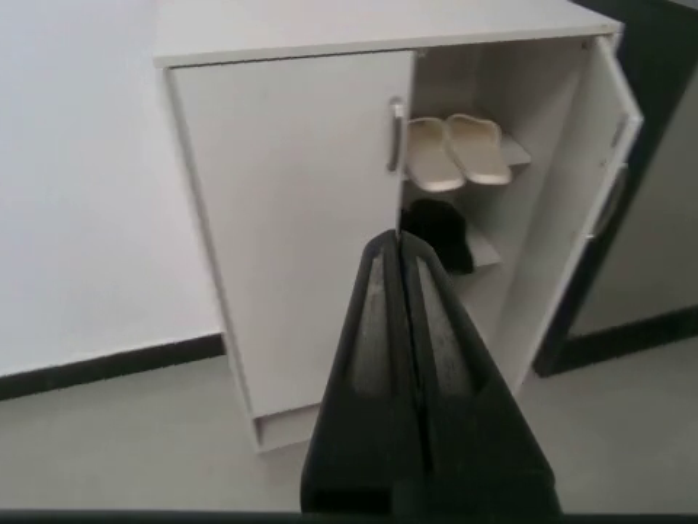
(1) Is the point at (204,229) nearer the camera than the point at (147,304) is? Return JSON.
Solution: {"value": true}
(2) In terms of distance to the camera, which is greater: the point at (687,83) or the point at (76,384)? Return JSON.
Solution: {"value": "point at (76,384)"}
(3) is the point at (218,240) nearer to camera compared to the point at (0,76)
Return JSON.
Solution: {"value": true}
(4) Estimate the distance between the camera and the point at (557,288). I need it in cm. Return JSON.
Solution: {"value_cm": 73.5}
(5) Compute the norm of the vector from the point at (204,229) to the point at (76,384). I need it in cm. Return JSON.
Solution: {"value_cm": 72.7}
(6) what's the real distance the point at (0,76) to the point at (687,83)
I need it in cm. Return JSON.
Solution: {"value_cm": 90.7}
